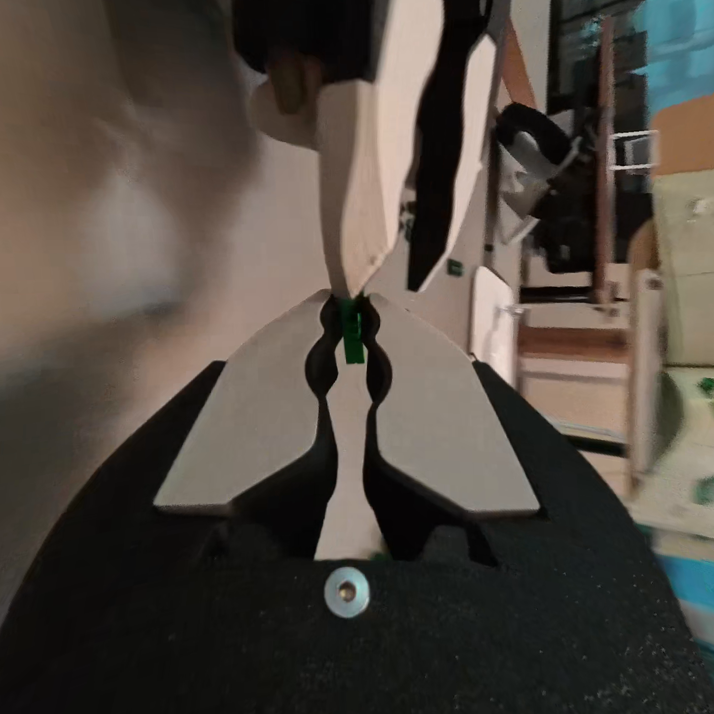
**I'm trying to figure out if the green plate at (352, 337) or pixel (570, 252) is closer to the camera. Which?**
The nearer one is the green plate at (352, 337).

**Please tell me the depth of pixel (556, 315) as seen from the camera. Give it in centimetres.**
362 cm from the camera.

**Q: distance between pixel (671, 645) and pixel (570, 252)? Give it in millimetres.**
Close to 1839 mm.

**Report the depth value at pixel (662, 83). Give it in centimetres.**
Roughly 344 cm from the viewpoint.

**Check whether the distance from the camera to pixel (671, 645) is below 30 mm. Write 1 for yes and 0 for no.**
0

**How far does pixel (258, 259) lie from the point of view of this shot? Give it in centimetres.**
18 cm from the camera.

